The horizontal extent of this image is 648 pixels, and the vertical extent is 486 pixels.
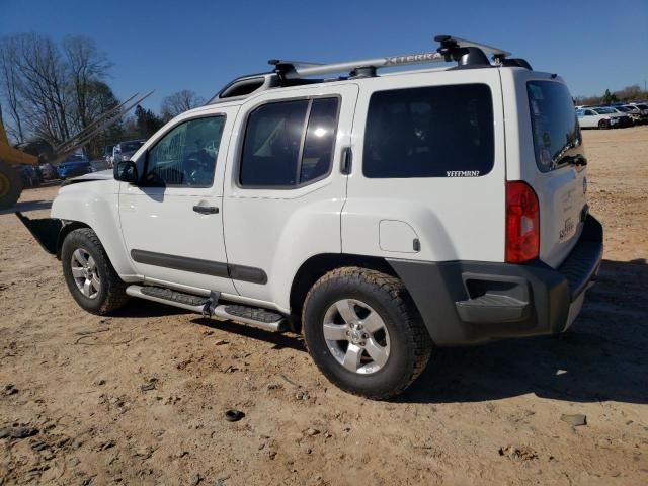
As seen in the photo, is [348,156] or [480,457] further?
[348,156]

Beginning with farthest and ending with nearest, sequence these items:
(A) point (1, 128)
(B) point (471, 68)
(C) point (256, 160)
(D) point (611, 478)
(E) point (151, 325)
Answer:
(A) point (1, 128), (E) point (151, 325), (C) point (256, 160), (B) point (471, 68), (D) point (611, 478)

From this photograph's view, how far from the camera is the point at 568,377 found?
11.7ft

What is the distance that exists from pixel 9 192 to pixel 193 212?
16.2 m

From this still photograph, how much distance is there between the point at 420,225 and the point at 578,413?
1.46 m

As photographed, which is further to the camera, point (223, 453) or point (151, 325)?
point (151, 325)

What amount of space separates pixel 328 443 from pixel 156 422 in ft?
3.66

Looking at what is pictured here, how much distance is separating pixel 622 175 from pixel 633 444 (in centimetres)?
1149

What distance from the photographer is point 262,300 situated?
3953 millimetres

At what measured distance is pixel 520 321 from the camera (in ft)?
9.58

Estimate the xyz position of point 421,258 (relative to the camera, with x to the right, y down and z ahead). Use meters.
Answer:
(0.55, 0.09, 3.03)

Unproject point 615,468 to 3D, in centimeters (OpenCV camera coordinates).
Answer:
(143, 111, 264)

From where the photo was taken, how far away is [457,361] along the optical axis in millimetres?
3936

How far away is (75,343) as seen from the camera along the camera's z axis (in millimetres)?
4680

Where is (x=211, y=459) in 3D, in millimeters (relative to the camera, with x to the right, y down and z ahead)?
(-620, 1187, 2953)

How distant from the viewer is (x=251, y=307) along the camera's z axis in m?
4.15

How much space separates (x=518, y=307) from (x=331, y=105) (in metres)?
1.70

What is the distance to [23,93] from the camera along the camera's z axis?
58.5 meters

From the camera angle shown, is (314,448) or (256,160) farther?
(256,160)

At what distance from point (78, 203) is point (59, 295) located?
5.37 ft

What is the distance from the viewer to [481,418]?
317cm

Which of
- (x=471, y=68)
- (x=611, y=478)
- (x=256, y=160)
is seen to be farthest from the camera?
(x=256, y=160)

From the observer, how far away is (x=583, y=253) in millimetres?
3627
